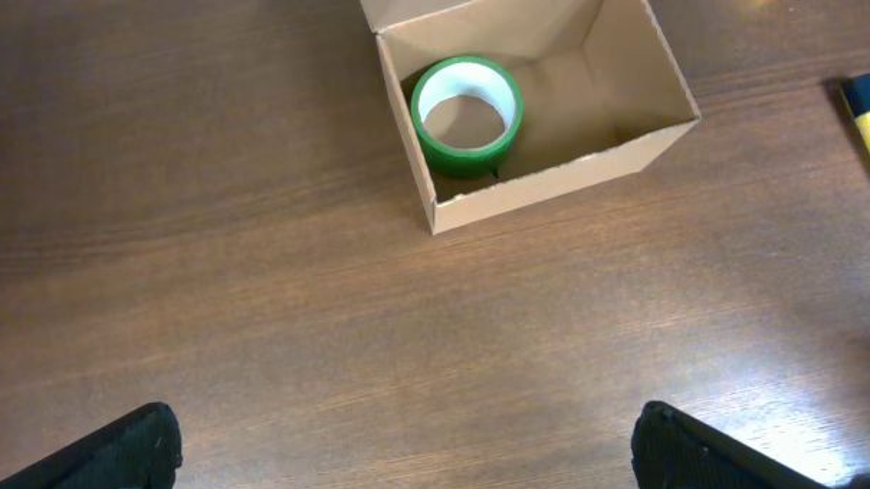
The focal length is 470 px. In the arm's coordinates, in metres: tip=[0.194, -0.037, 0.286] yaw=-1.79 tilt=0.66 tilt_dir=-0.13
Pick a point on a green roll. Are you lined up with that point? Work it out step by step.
Green roll: at (466, 107)
Going straight down, the gripper lands at: (433, 372)
Error right in the image ≈ 0.030 m
Error up in the image ≈ 0.239 m
Image right, in the arm's axes = (cos(yaw), sin(yaw)) = (cos(-1.79), sin(-1.79)) = (-0.217, -0.976)
Image up, in the arm's axes = (-sin(yaw), cos(yaw)) = (0.976, -0.217)
Move = error right × image right + error up × image up = 0.030 × (-0.217, -0.976) + 0.239 × (0.976, -0.217) = (0.227, -0.081) m
Goal = tip + move = (0.194, -0.037) + (0.227, -0.081) = (0.421, -0.118) m
Length of the move = √(0.227² + (-0.081)²) = 0.241 m
Lined up (within 0.02 m)? 0.241 ≥ 0.02, so no
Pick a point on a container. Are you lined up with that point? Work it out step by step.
Container: at (554, 179)
Going straight down, the gripper lands at: (433, 372)
Error right in the image ≈ 0.090 m
Error up in the image ≈ 0.143 m
Image right, in the arm's axes = (cos(yaw), sin(yaw)) = (cos(-1.79), sin(-1.79)) = (-0.217, -0.976)
Image up, in the arm's axes = (-sin(yaw), cos(yaw)) = (0.976, -0.217)
Move = error right × image right + error up × image up = 0.090 × (-0.217, -0.976) + 0.143 × (0.976, -0.217) = (0.120, -0.119) m
Goal = tip + move = (0.194, -0.037) + (0.120, -0.119) = (0.314, -0.156) m
Length of the move = √(0.120² + (-0.119)²) = 0.169 m
Lined up (within 0.02 m)? 0.169 ≥ 0.02, so no
